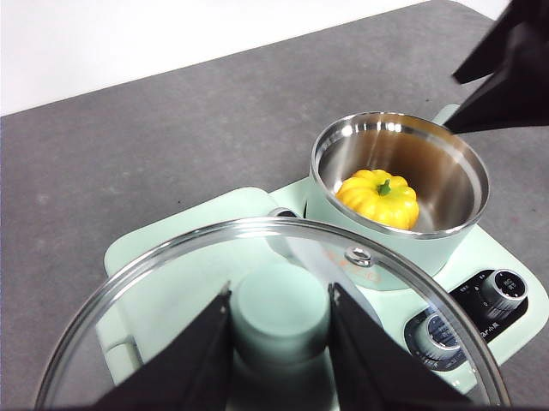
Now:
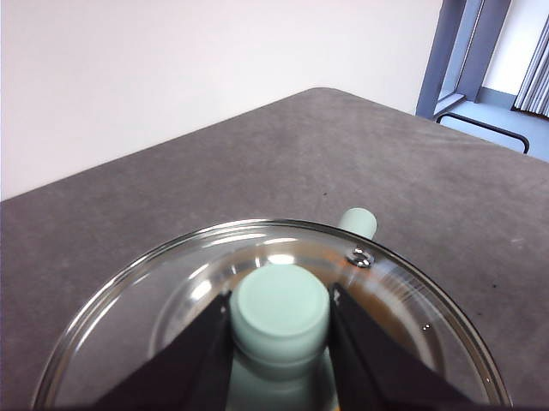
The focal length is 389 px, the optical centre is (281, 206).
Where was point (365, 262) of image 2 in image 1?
moved
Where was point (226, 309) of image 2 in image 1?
on the gripper
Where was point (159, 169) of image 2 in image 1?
[289, 61]
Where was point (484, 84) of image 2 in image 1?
out of view
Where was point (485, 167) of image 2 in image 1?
out of view
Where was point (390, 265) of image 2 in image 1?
moved
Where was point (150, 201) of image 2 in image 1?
[282, 85]
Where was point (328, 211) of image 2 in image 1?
[426, 114]
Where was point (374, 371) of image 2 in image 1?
on the gripper
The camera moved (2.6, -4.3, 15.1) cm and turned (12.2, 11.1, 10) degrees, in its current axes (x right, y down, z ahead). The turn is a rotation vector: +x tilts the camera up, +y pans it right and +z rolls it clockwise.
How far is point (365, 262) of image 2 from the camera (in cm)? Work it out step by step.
Same point in image 1: it moved, so can't triangulate
Depth ~ 17.8 cm
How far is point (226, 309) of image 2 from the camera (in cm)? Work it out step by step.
Same point in image 1: it moves with the camera, so can't triangulate
Depth ~ 10.3 cm
